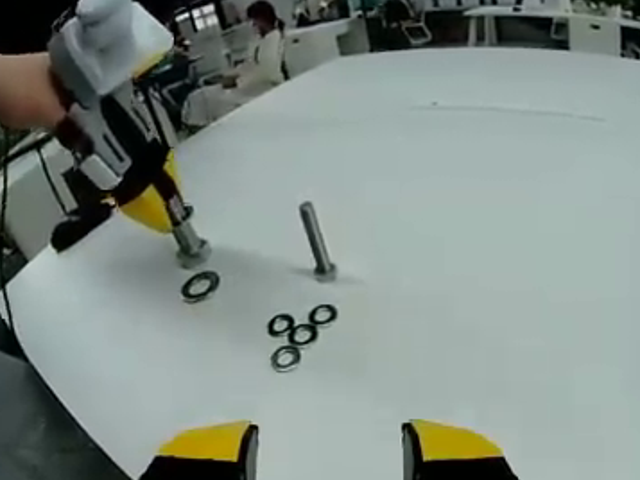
Range to the spot at (510, 393)? Tell me briefly.
Answer: About 16.7 centimeters.
Need depth of the spot at (418, 74) from the camera. Tell me briefly.
Answer: Maybe 74.6 centimeters.
How far is the spot at (269, 402) from where the picture was taken? Tell me briefly.
Answer: That's 20.1 centimeters.
how much further is the spot at (366, 117) than the spot at (375, 353) from the cam
Tell me briefly.
Answer: Looks like 35.1 centimeters.
What's the 3D distance the spot at (603, 158) to the spot at (375, 353)? Tell me briefly.
Answer: Estimated: 33.9 centimeters.
How far would I have to move to get from the spot at (510, 393) to the spot at (366, 117) in a straight line? Tell me briefly.
Answer: 48.0 centimeters
